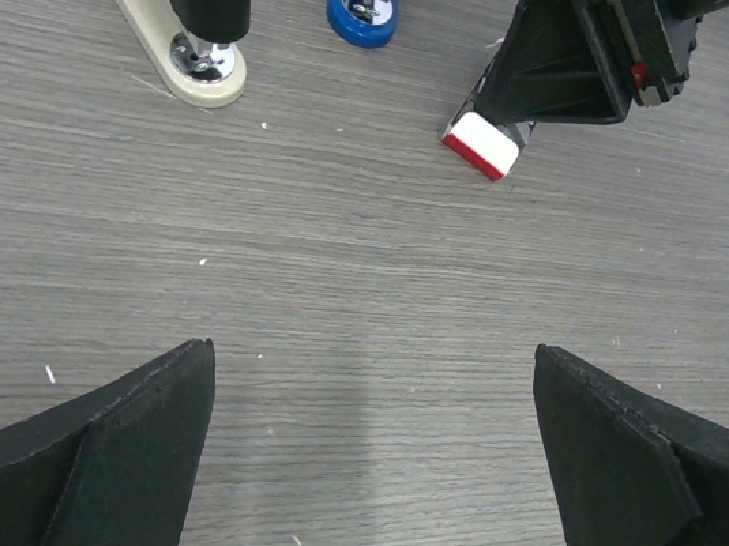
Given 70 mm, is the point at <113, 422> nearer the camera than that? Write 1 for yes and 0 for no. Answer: 0
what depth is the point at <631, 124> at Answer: Around 35.6 cm.
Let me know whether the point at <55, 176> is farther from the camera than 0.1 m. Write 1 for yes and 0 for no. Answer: 1
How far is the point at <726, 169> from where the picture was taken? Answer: Around 37.4 cm.
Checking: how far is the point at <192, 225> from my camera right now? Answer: Around 24.6 cm.
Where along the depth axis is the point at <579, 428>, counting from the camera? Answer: Around 11.2 cm.
